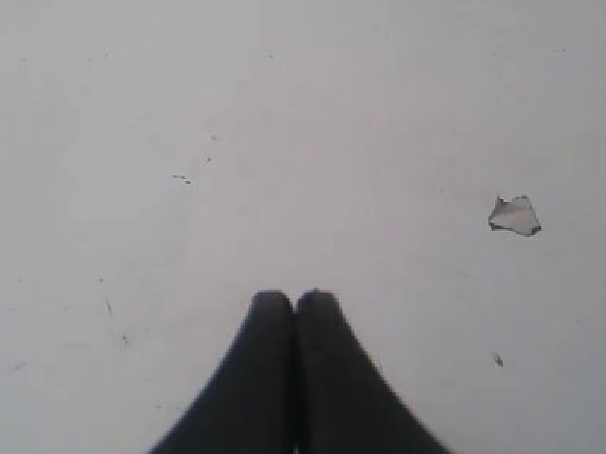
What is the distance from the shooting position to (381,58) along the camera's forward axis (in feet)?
1.275

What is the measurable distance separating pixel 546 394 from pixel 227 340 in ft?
0.361

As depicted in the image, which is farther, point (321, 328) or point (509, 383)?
point (509, 383)

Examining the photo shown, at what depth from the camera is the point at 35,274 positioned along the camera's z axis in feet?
0.950

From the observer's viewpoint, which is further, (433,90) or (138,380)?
(433,90)

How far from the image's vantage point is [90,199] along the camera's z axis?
12.44 inches

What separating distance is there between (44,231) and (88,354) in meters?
0.064

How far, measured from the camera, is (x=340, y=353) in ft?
0.319

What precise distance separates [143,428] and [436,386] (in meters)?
0.098

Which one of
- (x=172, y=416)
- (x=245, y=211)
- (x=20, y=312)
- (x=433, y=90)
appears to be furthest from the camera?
(x=433, y=90)

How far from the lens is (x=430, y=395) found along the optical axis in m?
0.260

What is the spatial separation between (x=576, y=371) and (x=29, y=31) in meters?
0.315

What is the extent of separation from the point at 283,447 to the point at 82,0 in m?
0.391

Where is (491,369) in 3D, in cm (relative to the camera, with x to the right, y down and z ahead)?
(6.5, 4.9, 26.8)

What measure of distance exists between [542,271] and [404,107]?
0.356 ft

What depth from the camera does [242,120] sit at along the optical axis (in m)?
0.353

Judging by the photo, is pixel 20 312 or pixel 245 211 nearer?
pixel 20 312

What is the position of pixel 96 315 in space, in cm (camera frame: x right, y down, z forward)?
(-7.6, 3.2, 27.8)

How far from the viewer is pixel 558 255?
30.3cm

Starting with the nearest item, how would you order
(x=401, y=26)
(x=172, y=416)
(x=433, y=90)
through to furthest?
(x=172, y=416) < (x=433, y=90) < (x=401, y=26)

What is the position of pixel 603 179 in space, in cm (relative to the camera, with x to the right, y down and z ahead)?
(13.2, -2.1, 33.3)

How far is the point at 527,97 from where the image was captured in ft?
1.212

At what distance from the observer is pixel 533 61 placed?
1.278 feet
